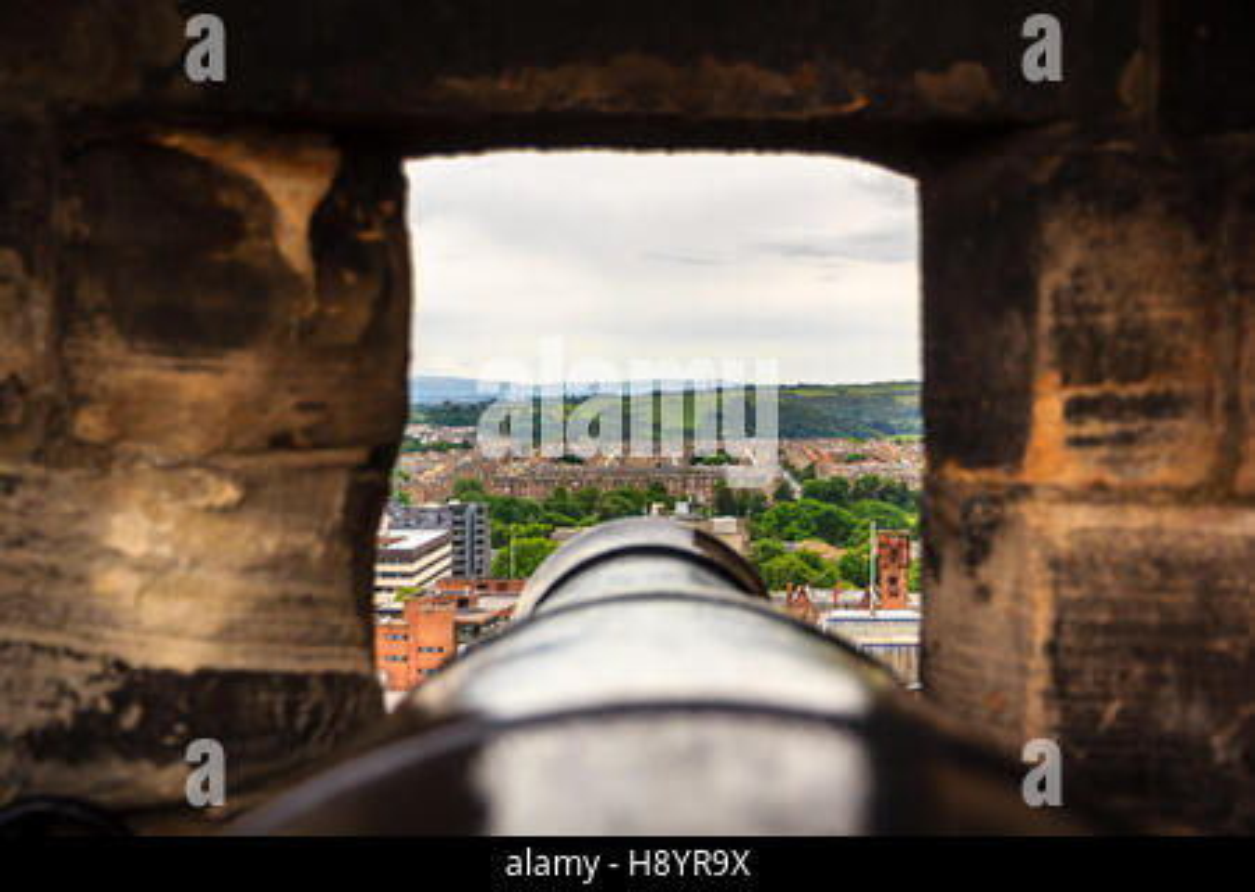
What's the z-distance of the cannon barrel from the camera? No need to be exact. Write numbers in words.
eighty-six centimetres
